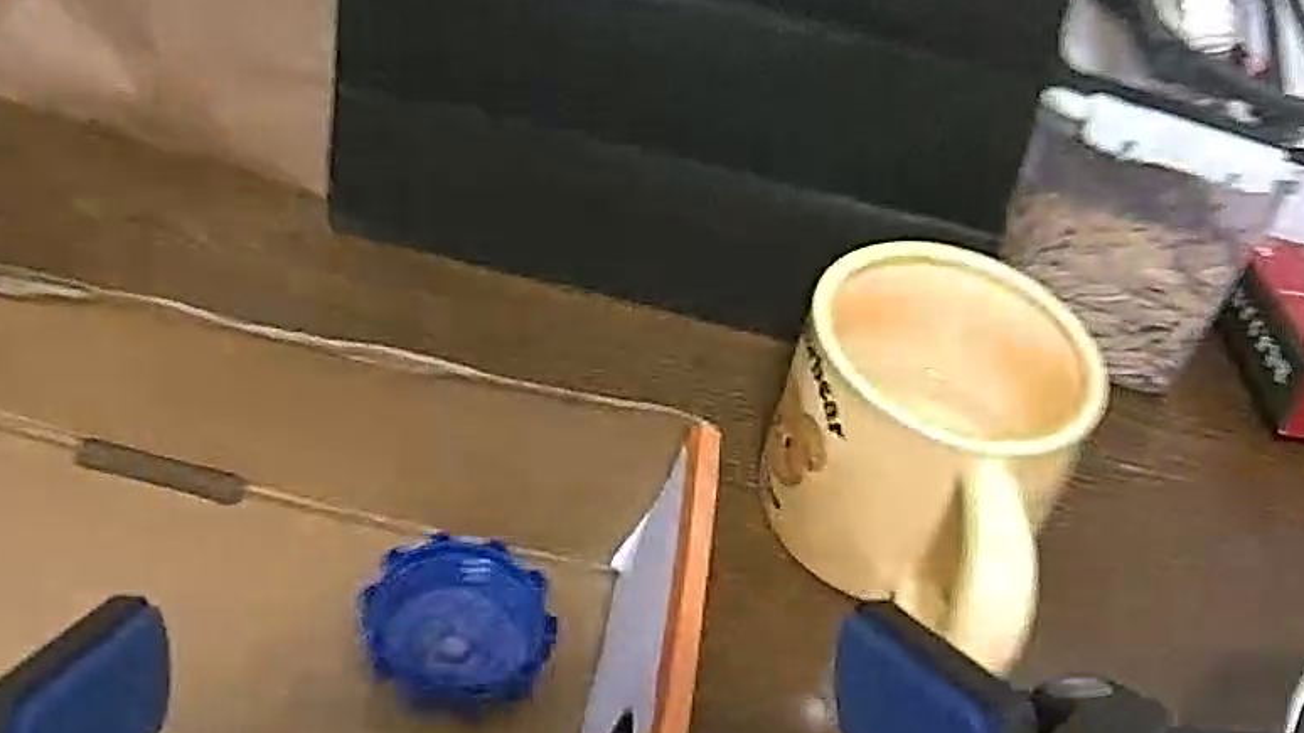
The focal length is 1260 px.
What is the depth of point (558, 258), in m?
0.491
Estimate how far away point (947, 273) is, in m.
0.397
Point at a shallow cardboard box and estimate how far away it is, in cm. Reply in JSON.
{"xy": [233, 438], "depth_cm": 38.3}
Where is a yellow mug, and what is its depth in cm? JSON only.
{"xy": [942, 438], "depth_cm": 33.2}
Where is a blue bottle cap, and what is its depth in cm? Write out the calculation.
Position in the image: (455, 617)
Opposite edges: (357, 616), (559, 635)
Apparent span = √((559 − 357)² + (635 − 616)²) = 203 px
Actual span ≈ 5.6 cm
Distance = focal length × actual span ÷ apparent span = 1260 × 5.6 ÷ 203 = 34.8 cm
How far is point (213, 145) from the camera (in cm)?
53.4
